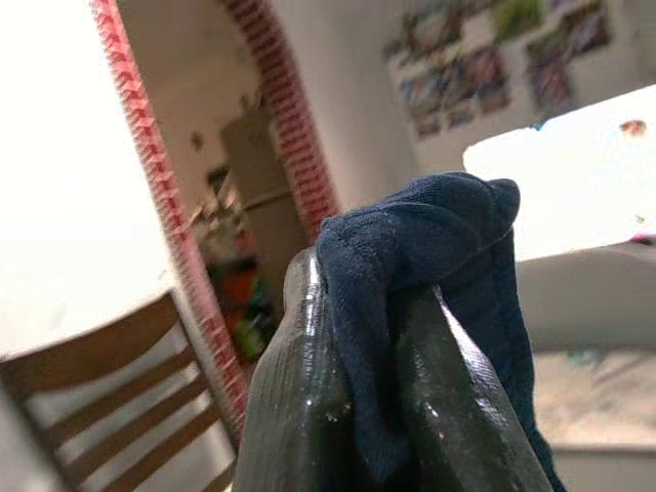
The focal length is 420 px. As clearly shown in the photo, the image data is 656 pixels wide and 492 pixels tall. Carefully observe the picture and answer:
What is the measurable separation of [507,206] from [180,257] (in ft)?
3.664

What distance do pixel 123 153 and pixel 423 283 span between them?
1157mm

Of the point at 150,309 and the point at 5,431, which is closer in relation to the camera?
the point at 5,431

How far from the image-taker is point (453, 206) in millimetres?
85

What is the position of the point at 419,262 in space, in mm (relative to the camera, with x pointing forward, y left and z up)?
(74, -16, -3)

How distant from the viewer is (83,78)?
101.9 cm

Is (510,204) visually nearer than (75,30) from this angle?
Yes

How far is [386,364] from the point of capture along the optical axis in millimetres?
62

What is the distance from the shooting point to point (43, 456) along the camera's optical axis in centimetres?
76.8

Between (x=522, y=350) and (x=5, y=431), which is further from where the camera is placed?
(x=5, y=431)

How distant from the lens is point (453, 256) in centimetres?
7.9

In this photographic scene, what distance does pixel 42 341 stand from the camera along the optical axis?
0.846 metres

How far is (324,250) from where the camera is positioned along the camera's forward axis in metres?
0.073

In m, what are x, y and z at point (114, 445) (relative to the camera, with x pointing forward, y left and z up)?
(0.843, 0.445, -0.414)

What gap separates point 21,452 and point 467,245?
101.4cm

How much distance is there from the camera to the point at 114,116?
1061mm

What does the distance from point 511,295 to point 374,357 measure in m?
0.070
